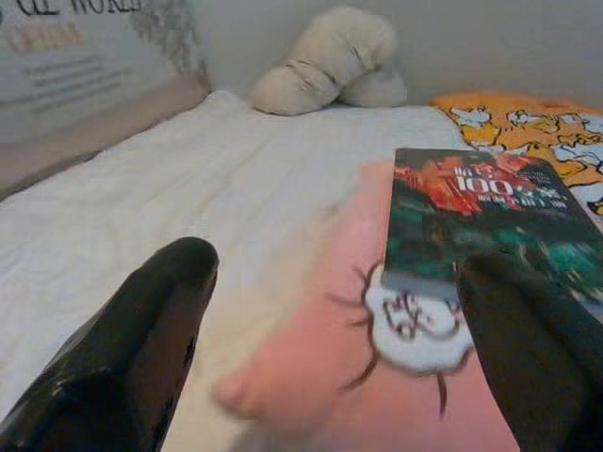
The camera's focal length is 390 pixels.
[request] Which object has the greater depth, the surface at (518, 293) or the surface at (70, 103)? Reply in plain English.
[reply] The surface at (70, 103) lies farther out.
[request] The surface at (384, 38) or the surface at (45, 348), which one's closer? Reply in plain English.
[reply] That would be the surface at (45, 348).
[request] what is the distance from camera to the surface at (569, 211) minus the distance to the surface at (322, 375)
Give it in centimetres. Reply in plain English.
[reply] Depth difference is 8.7 centimetres.
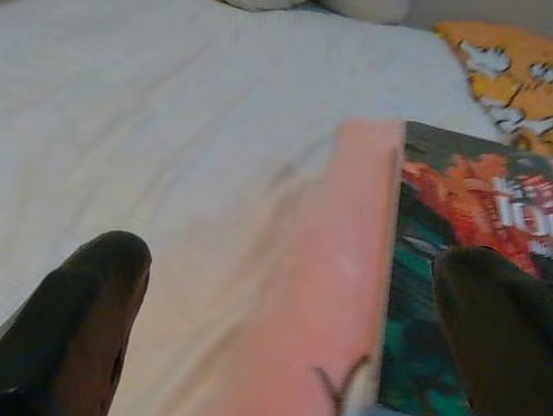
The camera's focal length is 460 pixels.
[request] Which object has the greater depth, the surface at (441, 379) or the surface at (104, 351)? Reply in plain English.
[reply] The surface at (441, 379) lies farther out.
[request] The surface at (121, 367) or the surface at (248, 7), which one's closer? Reply in plain English.
[reply] That would be the surface at (121, 367).
[request] what is the distance from camera to the surface at (50, 79) minus the distance to the surface at (108, 239)
Give it in centimetres. Reply in plain English.
[reply] Depth difference is 44.2 centimetres.
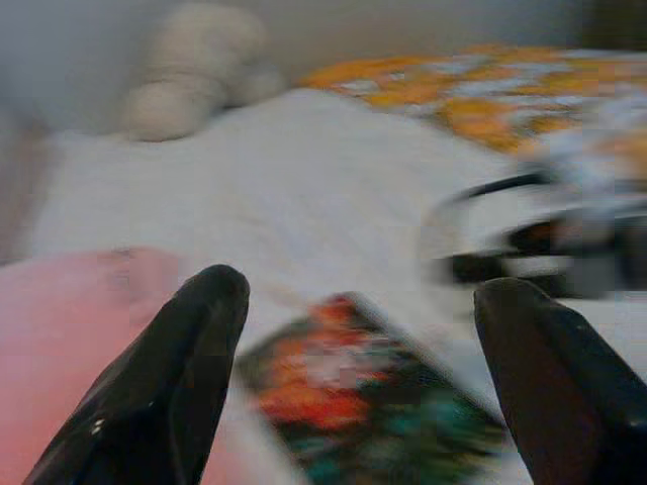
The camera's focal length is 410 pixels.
[request] Which object has the greater depth, the surface at (92, 15) or the surface at (475, 381)? Reply in plain English.
[reply] The surface at (92, 15) lies farther out.
[request] The surface at (220, 19) or the surface at (570, 294), which one's closer? Reply in plain English.
[reply] That would be the surface at (570, 294).
[request] what is the distance from camera to the surface at (56, 41) minus the distance to the surface at (162, 333)
Give it in centimetres. Reply in plain English.
[reply] Depth difference is 87.5 centimetres.
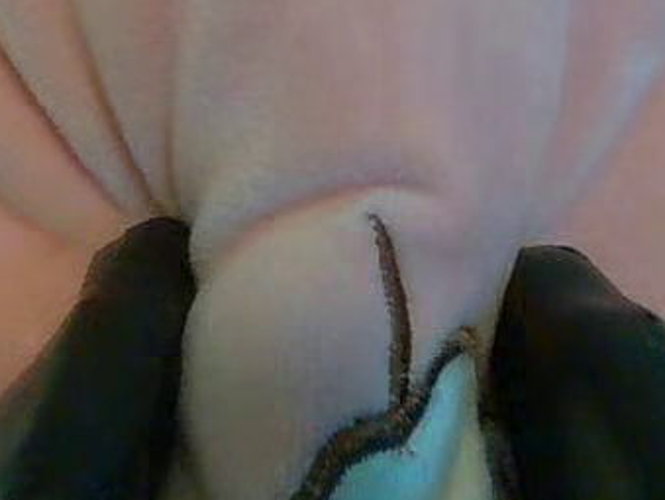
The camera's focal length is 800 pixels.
[request] Which object has the greater depth, the surface at (6, 261) or the surface at (601, 322)? Reply in plain English.
[reply] The surface at (6, 261) lies farther out.
[request] The surface at (344, 32) or the surface at (114, 238), which one's closer? Reply in plain English.
[reply] That would be the surface at (344, 32).
